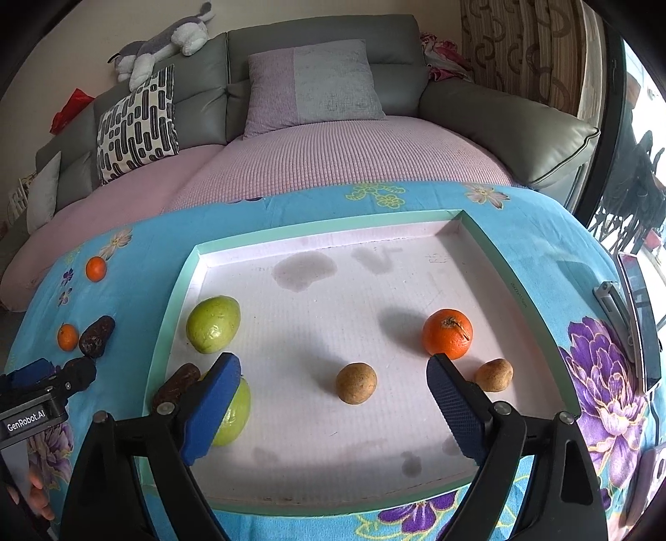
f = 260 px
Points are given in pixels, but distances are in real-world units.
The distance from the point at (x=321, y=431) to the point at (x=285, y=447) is 2.4 cm.
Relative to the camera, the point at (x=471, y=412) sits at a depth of 6.7 cm.
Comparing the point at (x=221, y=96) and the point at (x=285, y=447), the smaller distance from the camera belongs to the point at (x=285, y=447).
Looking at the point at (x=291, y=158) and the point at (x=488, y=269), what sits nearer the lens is the point at (x=488, y=269).
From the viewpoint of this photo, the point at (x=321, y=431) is 13.8 cm away.
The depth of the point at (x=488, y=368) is 13.6 cm.
